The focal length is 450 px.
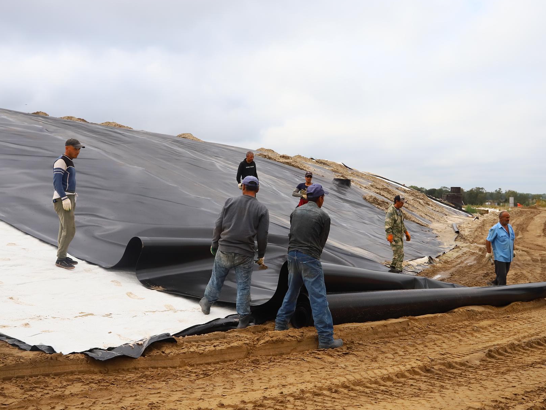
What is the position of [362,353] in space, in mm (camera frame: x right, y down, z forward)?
(830, 1368, 4127)

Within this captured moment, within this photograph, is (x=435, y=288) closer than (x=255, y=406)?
No

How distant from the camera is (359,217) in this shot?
41.8ft

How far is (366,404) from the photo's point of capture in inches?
120

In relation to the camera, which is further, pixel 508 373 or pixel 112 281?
pixel 112 281

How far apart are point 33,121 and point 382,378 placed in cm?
1114

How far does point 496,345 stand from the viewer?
4428mm

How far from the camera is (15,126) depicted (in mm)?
10388

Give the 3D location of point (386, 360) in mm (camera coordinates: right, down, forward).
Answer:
(999, 1374, 3948)

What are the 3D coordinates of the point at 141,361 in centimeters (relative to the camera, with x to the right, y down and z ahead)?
(-100, 120, 347)

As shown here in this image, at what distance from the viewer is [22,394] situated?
113 inches

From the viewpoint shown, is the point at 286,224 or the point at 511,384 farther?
the point at 286,224

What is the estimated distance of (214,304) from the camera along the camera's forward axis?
489cm

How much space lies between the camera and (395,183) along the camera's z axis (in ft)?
82.2

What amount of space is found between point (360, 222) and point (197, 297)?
7.97 m

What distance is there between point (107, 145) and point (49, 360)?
820cm

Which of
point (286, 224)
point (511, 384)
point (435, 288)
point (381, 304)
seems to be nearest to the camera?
point (511, 384)

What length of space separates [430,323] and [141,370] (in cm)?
331

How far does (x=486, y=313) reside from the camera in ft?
19.1

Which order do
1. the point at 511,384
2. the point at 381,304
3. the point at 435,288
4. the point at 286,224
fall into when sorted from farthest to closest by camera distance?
the point at 286,224 → the point at 435,288 → the point at 381,304 → the point at 511,384

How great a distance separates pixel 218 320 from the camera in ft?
14.4

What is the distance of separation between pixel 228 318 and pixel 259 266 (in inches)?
26.2

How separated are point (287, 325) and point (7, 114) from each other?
10.9 meters
